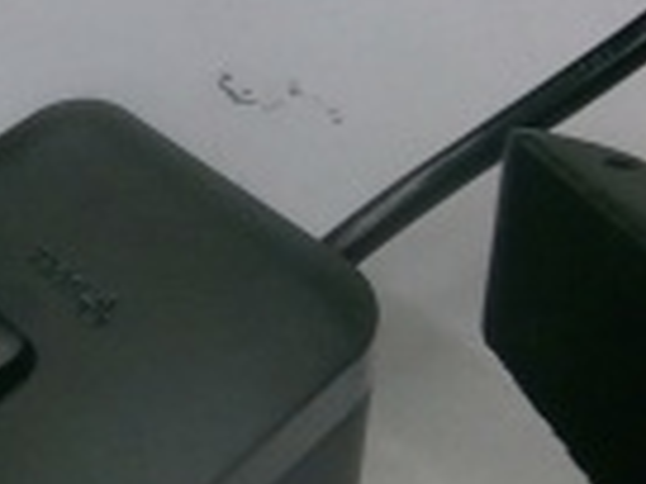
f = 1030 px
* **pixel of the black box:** column 102, row 367
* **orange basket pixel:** No orange basket visible.
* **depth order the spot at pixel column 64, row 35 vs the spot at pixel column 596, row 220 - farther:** The spot at pixel column 64, row 35.
